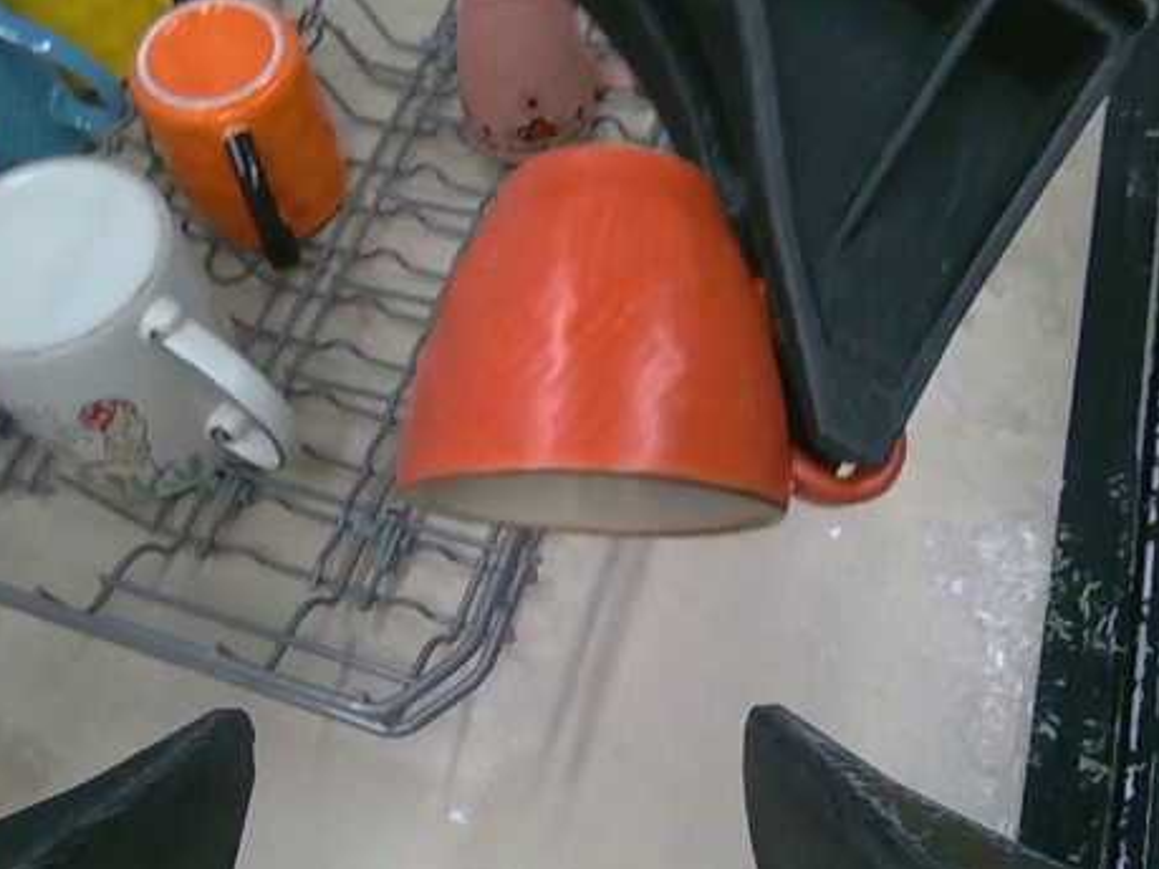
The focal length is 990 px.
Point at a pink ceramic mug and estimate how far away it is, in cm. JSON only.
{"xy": [534, 79], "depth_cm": 47.3}
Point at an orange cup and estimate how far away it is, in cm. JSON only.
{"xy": [597, 382], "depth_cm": 13.8}
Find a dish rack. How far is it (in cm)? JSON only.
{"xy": [304, 587], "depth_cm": 45.3}
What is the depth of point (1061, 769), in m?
0.411
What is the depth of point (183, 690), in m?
0.440
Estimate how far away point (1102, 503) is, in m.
0.452
